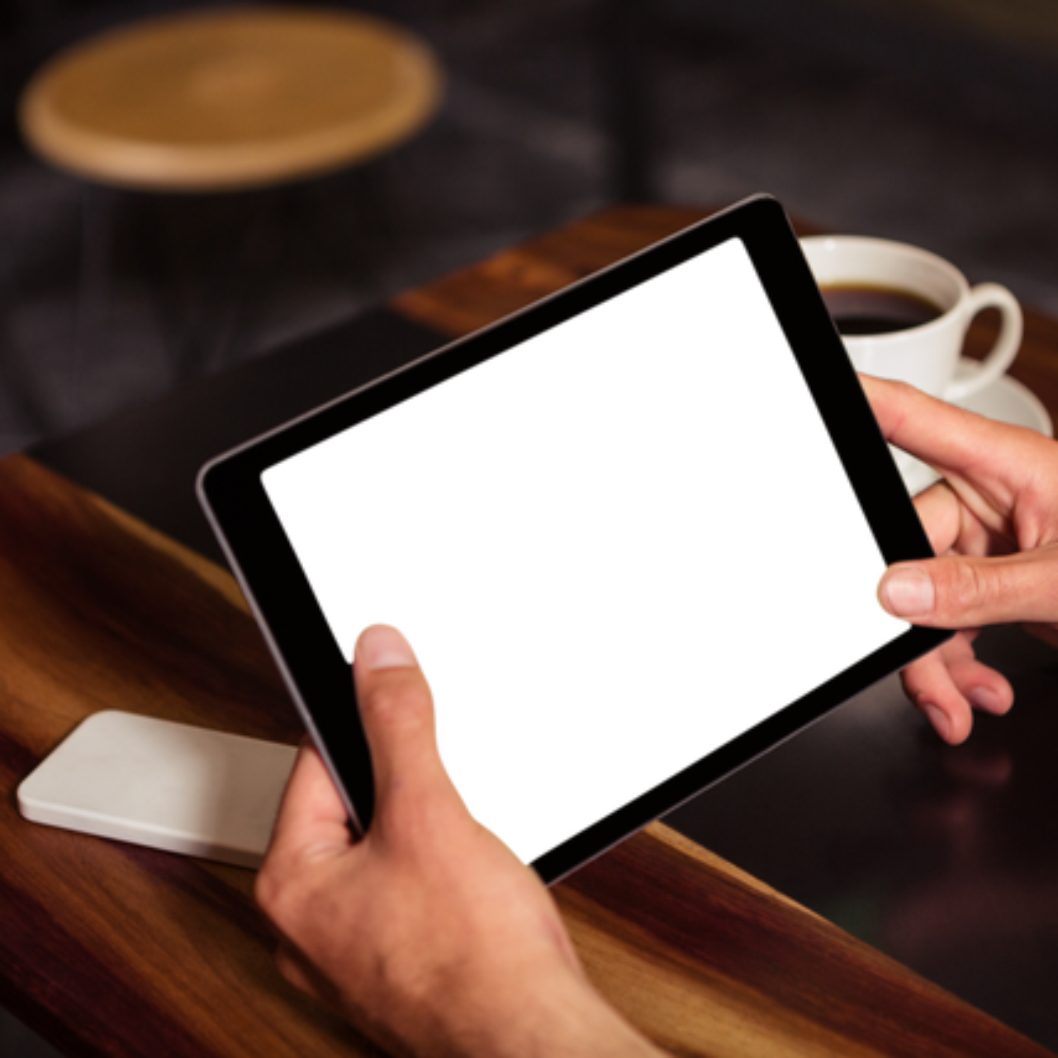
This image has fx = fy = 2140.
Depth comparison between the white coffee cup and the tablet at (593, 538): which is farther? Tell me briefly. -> The more distant is the white coffee cup.
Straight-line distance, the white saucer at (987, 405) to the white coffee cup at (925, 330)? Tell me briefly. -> Straight line: 0.099 metres.
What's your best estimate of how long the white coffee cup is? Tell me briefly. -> That's around 0.106 metres.
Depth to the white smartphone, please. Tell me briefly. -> 0.817 metres.
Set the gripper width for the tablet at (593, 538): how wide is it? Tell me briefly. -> Best guess: 0.183 metres.
